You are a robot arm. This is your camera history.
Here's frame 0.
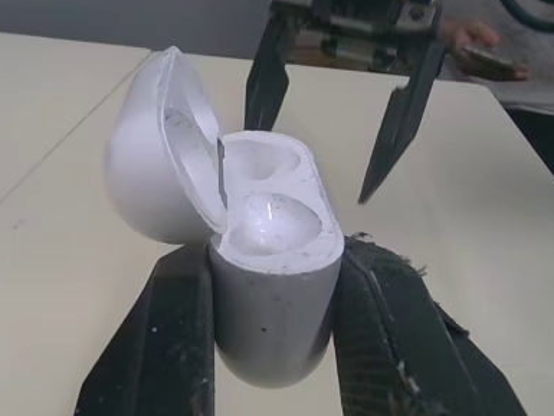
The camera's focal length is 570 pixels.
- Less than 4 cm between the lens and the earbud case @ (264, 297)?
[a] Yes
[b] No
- b
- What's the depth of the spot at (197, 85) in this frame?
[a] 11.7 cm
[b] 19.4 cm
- a
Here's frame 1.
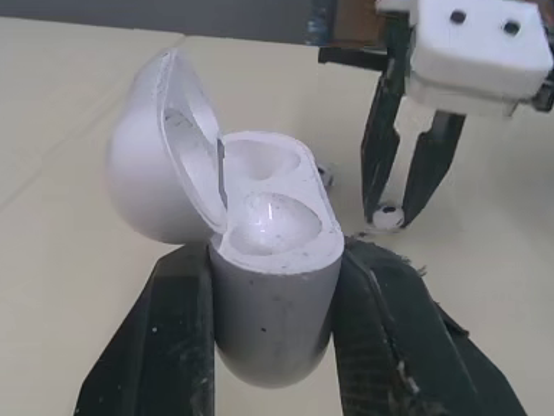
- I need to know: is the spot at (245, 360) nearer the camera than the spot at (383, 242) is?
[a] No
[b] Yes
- b
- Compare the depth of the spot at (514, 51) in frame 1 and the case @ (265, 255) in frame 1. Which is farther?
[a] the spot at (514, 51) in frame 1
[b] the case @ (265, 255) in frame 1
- a
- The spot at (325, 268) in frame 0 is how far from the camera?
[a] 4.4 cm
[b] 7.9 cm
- b
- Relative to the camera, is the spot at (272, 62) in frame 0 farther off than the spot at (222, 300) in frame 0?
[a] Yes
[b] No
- a
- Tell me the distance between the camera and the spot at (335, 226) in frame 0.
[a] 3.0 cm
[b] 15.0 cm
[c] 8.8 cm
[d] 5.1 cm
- c
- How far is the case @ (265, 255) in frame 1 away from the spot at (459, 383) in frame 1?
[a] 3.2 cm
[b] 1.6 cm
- a
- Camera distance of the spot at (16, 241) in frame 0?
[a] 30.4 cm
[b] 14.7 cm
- a
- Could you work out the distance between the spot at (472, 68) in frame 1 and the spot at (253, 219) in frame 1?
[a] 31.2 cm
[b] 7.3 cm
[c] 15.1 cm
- c
